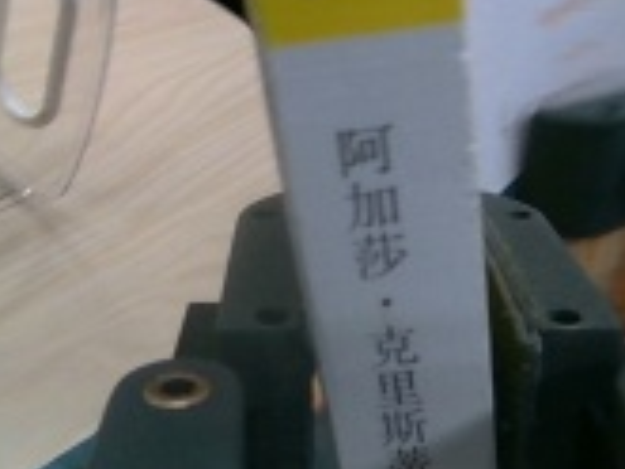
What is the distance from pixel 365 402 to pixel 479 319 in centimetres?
1.3

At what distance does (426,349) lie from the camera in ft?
0.234

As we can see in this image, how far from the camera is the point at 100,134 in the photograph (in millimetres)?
432

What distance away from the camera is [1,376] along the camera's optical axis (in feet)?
0.979

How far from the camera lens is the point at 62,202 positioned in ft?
1.249

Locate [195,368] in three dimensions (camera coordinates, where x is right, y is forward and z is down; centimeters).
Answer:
(-1.0, 7.3, 1.2)

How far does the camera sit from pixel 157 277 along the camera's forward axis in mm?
371

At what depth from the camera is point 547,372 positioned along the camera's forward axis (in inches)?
2.89

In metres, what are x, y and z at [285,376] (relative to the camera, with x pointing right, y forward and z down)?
(-0.002, 0.077, 0.013)

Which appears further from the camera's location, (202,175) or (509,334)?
(202,175)

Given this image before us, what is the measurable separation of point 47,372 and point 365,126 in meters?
0.274

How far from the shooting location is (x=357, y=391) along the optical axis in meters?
0.074

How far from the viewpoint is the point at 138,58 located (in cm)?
51.0

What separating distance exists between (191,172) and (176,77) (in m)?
0.097

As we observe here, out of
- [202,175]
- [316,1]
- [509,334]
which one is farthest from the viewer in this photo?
[202,175]

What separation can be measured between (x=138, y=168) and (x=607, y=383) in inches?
14.70

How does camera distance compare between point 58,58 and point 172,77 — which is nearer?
point 58,58

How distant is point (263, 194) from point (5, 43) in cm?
16.8

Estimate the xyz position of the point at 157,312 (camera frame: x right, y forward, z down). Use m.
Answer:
(-0.067, 0.355, 0.033)

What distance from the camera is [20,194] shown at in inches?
14.70

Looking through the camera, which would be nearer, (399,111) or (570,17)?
(399,111)

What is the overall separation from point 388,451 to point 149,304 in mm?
290

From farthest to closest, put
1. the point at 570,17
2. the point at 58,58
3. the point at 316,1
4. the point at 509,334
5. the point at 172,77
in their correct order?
the point at 172,77, the point at 58,58, the point at 570,17, the point at 509,334, the point at 316,1
